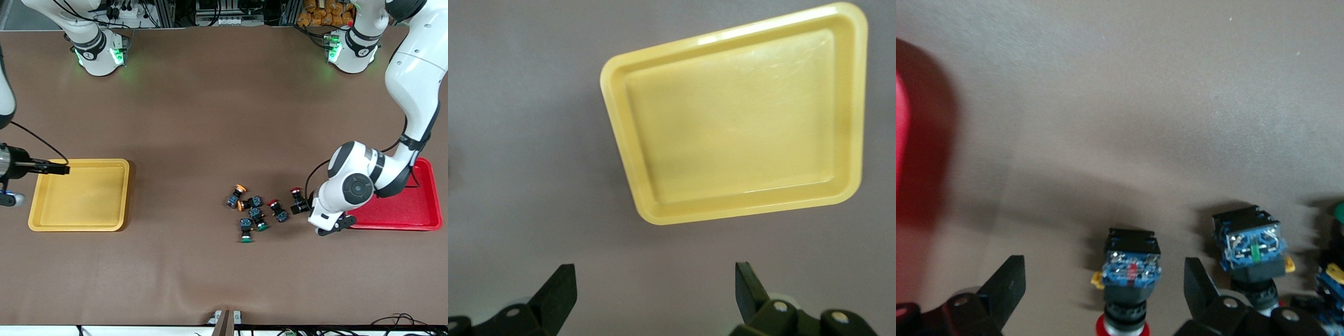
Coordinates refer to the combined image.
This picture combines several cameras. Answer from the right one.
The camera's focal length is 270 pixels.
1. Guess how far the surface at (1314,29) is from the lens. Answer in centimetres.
15.5 cm
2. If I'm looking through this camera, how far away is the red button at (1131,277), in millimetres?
168 mm
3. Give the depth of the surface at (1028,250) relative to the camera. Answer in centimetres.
19.4 cm
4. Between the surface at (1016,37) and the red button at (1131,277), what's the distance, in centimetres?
15.8 cm
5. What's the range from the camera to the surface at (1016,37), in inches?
6.0 in
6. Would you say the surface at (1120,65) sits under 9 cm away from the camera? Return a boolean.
false
